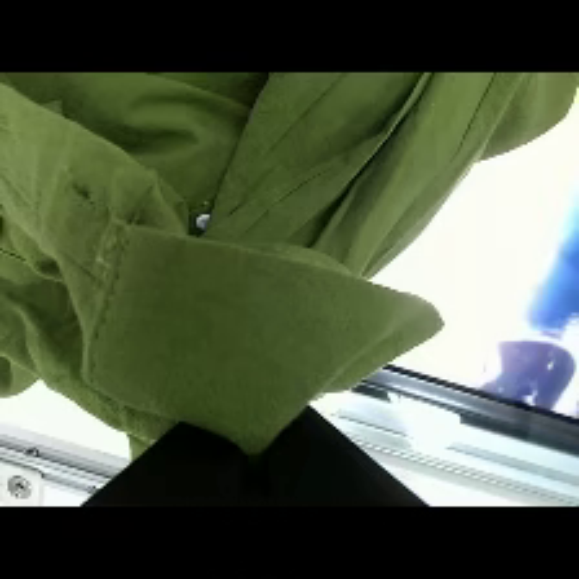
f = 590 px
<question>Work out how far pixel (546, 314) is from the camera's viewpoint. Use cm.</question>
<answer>36.5 cm</answer>
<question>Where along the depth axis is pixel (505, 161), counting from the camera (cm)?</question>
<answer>33.6 cm</answer>
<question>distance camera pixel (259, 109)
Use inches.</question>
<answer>11.9 in</answer>
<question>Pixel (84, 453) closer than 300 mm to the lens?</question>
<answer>No</answer>
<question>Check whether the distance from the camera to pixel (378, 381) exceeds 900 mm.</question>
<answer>No</answer>
